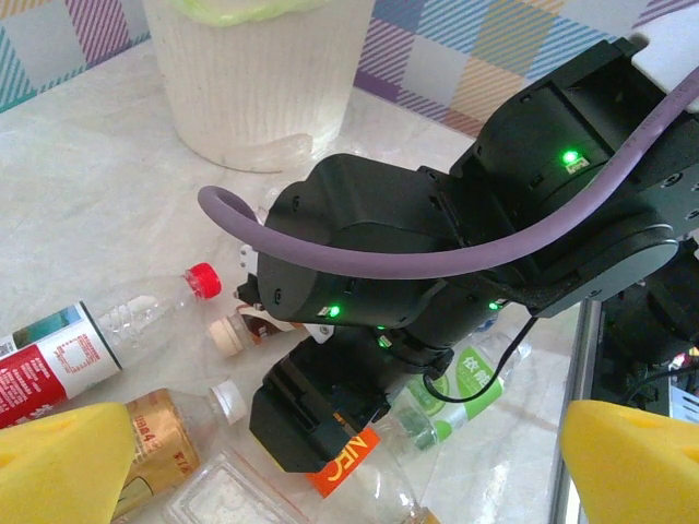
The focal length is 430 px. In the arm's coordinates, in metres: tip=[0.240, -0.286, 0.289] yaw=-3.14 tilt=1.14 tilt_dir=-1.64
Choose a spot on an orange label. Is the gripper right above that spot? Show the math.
Orange label: pixel (352, 464)
Where the gripper would land: below the image
Offset right in the image ≈ 0.037 m
Offset up in the image ≈ 0.044 m
Image right, in the arm's axes = (cos(yaw), sin(yaw)) = (cos(-3.14), sin(-3.14)) = (-1.000, -0.002)
Image up, in the arm's axes = (-sin(yaw), cos(yaw)) = (0.002, -1.000)
Move = offset right × image right + offset up × image up = 0.037 × (-1.000, -0.002) + 0.044 × (0.002, -1.000) = (-0.037, -0.044) m
Target = tip + move = (0.240, -0.286) + (-0.037, -0.044) = (0.203, -0.330) m
Length of the move = √((-0.037)² + (-0.044)²) = 0.057 m
Lined up (within 0.02 m)? 0.057 ≥ 0.02, so no
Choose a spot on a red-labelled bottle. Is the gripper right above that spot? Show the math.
Red-labelled bottle: pixel (55, 361)
Where the gripper would land: below the image
Offset right in the image ≈ -0.169 m
Offset up in the image ≈ 0.100 m
Image right, in the arm's axes = (cos(yaw), sin(yaw)) = (cos(-3.14), sin(-3.14)) = (-1.000, -0.002)
Image up, in the arm's axes = (-sin(yaw), cos(yaw)) = (0.002, -1.000)
Move = offset right × image right + offset up × image up = -0.169 × (-1.000, -0.002) + 0.100 × (0.002, -1.000) = (0.169, -0.100) m
Target = tip + move = (0.240, -0.286) + (0.169, -0.100) = (0.409, -0.386) m
Length of the move = √(0.169² + (-0.100)²) = 0.196 m
Lined up (within 0.02 m)? 0.196 ≥ 0.02, so no
